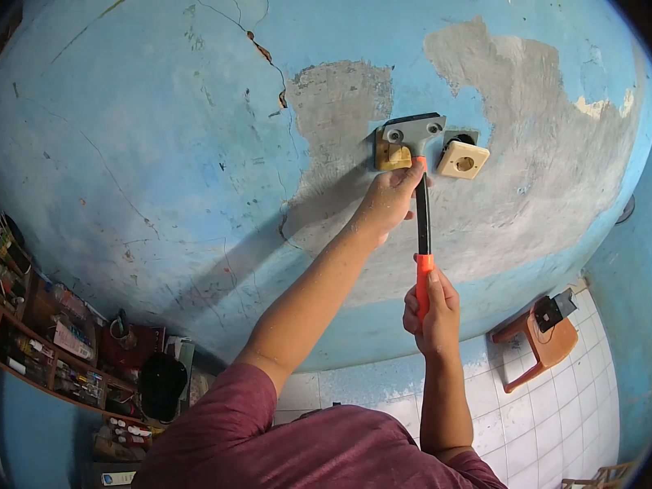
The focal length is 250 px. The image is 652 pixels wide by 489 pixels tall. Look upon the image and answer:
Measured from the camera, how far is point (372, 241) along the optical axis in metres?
0.320

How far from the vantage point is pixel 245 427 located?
202 millimetres

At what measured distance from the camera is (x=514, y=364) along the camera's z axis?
1.311 metres

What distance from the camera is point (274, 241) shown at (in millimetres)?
512

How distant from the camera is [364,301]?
0.772 m

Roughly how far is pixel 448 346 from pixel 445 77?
0.387 m

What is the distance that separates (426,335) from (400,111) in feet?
1.060

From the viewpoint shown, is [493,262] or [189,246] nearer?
[189,246]

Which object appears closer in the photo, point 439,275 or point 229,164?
point 439,275

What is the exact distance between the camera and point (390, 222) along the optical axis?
30.6 cm

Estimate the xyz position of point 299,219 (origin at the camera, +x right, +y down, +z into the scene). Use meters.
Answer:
(-0.050, -0.048, 0.471)

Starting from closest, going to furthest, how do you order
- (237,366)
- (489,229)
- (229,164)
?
(237,366) < (229,164) < (489,229)

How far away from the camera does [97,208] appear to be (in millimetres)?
363

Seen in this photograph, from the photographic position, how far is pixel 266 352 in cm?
31.3

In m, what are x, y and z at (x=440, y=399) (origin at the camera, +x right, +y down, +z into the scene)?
(0.182, 0.239, 0.306)

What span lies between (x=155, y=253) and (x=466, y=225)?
29.32 inches

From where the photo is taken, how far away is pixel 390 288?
718 millimetres

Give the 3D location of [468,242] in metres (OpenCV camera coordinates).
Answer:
(0.384, -0.007, 0.598)

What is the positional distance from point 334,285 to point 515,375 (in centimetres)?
185.2

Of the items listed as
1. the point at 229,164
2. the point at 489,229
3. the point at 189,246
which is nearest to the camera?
the point at 229,164

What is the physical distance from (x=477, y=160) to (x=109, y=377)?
1.171 m

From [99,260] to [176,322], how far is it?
0.371m

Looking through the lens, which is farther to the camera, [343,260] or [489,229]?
[489,229]
